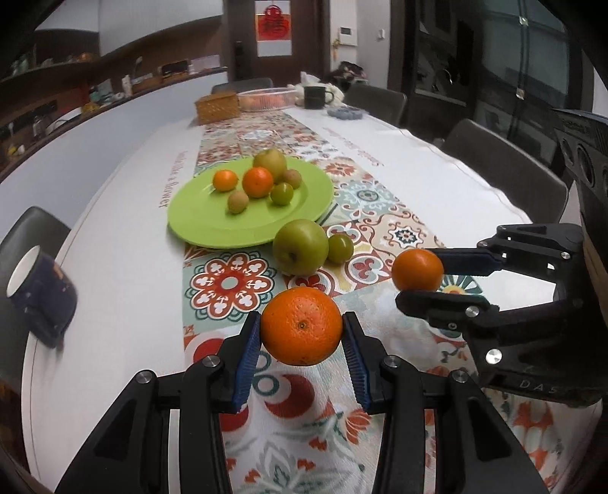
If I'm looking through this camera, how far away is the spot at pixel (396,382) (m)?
0.066m
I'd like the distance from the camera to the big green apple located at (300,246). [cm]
18.6cm
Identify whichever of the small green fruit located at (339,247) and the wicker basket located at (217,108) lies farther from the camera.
the wicker basket
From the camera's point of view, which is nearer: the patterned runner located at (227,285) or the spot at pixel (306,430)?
the spot at pixel (306,430)
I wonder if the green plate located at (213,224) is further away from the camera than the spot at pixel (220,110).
no
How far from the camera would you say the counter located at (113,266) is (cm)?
22.9cm
